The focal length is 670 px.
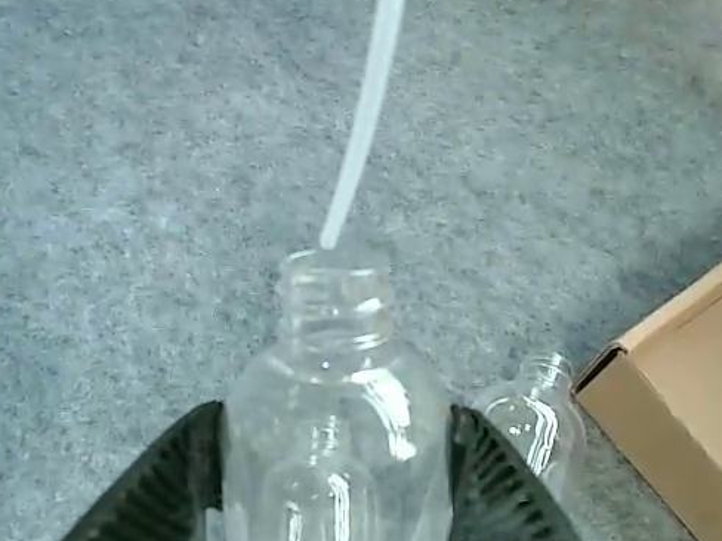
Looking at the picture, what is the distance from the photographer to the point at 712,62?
386 millimetres

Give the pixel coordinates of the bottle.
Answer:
(333, 371)

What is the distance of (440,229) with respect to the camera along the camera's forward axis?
0.298 meters

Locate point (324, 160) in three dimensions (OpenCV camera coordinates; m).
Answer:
(-0.017, -0.051, 0.312)

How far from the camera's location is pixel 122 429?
0.232 meters

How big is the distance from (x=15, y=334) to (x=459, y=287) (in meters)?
0.174

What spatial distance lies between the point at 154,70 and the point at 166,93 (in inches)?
0.68

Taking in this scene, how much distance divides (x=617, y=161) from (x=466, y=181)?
0.080 metres

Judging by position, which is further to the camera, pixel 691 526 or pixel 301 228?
pixel 301 228

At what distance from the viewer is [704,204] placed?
0.324m

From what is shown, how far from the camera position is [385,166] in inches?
12.40

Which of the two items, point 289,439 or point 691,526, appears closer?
point 289,439

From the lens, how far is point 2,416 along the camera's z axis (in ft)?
0.754

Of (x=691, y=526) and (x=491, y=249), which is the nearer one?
(x=691, y=526)

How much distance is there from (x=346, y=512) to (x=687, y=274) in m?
0.229

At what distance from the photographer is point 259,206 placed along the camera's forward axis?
0.962 feet

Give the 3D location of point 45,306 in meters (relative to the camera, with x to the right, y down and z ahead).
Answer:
(-0.120, 0.014, 0.254)

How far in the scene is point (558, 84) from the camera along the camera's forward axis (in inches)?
14.19
